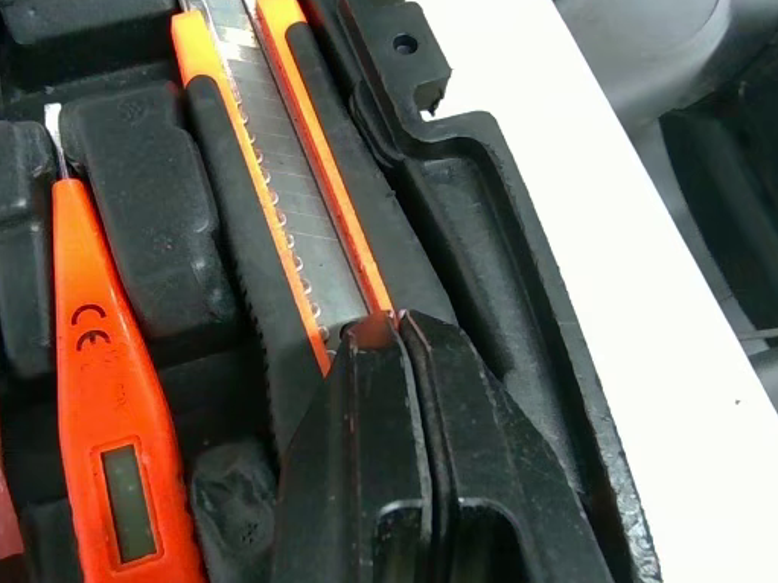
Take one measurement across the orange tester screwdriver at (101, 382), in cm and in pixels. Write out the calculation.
Actual size ≈ 1.4 cm
Edges: (58, 390), (156, 373)
Size in the image = √((156 − 58)² + (390 − 373)²) = 99 px
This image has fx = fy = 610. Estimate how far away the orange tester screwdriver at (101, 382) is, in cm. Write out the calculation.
Distance = focal length × actual size ÷ size in the image = 610 × 1.4 ÷ 99 = 8.6 cm
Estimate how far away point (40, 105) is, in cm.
12.4
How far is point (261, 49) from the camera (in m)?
0.122
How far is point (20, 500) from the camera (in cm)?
9.4
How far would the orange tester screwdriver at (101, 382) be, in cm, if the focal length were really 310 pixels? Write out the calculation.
Distance = focal length × actual size ÷ size in the image = 310 × 1.4 ÷ 99 = 4.4 cm
